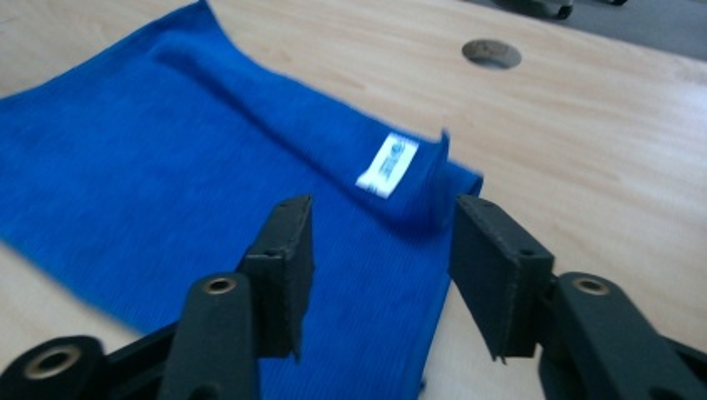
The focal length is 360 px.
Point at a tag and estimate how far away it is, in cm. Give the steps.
Position in the image: (387, 164)
Opposite edges: (371, 191), (406, 138)
Size in the image = √((406 − 371)² + (191 − 138)²) = 64 px
Physical size ≈ 3.5 cm
Depth = focal length × physical size ÷ size in the image = 360 × 3.5 ÷ 64 = 19.7 cm
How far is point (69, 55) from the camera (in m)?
0.302
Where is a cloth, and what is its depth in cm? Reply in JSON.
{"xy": [167, 159], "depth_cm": 22.1}
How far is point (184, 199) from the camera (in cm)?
20.1
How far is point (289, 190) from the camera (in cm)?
20.6
